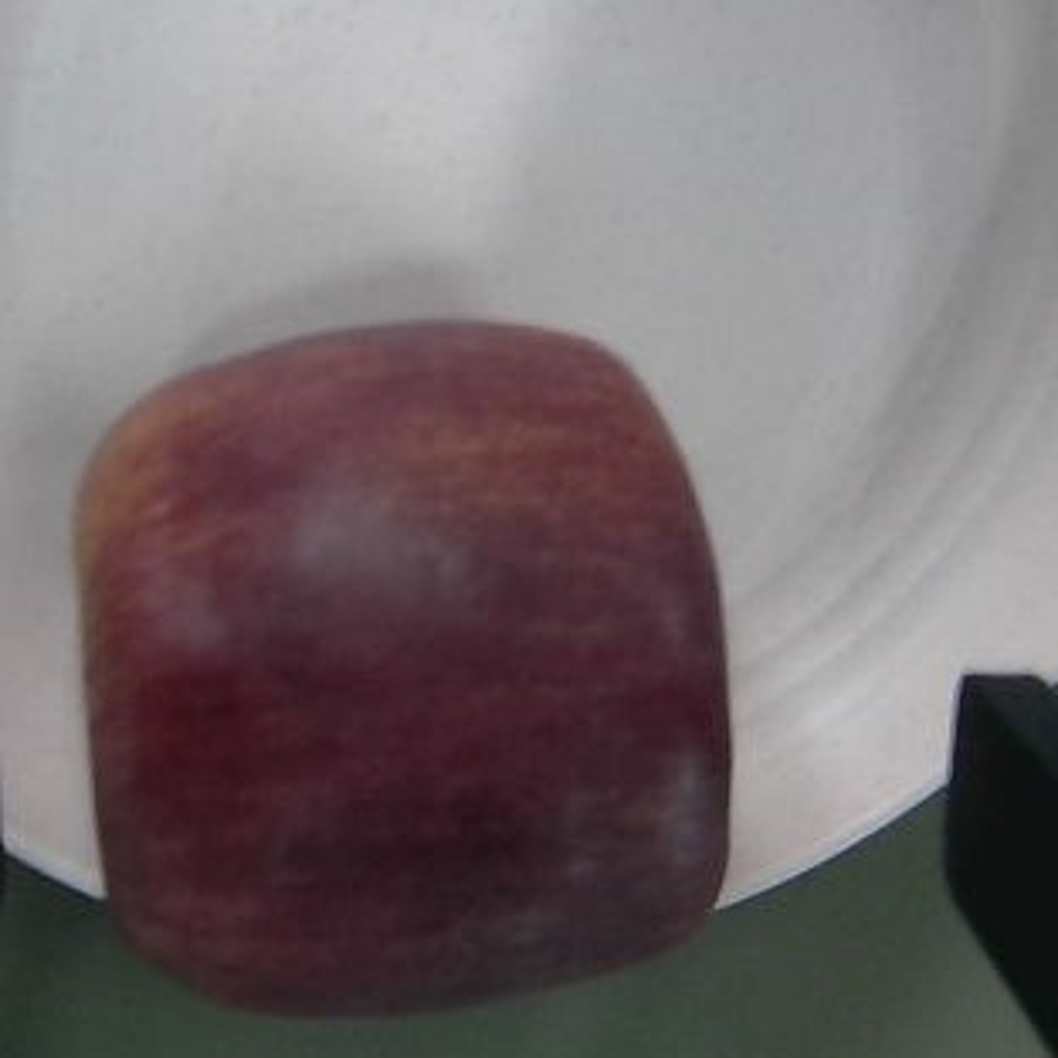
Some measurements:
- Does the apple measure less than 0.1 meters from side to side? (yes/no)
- Yes.
